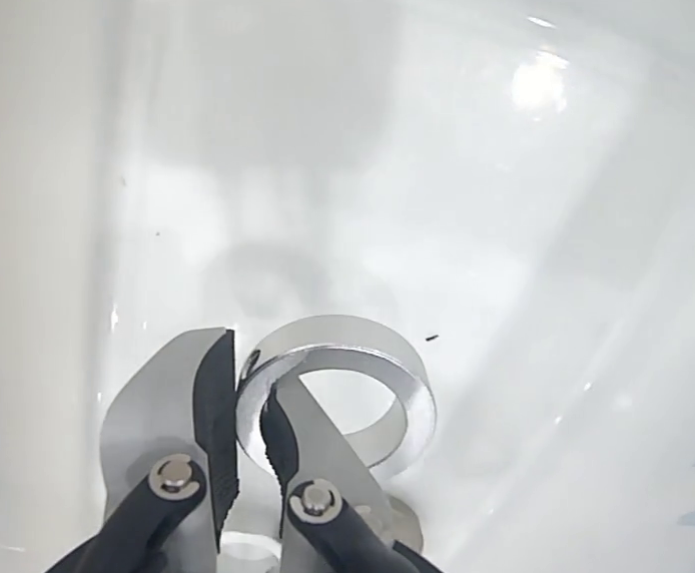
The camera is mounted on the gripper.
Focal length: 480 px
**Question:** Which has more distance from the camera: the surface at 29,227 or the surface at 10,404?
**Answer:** the surface at 10,404

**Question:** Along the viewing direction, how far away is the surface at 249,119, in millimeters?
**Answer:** approx. 143 mm

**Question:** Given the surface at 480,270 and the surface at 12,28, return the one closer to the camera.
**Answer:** the surface at 12,28

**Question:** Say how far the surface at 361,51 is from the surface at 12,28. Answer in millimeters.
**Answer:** approx. 96 mm

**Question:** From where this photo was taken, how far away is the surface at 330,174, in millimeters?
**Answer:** approx. 151 mm

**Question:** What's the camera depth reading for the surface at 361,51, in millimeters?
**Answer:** approx. 140 mm

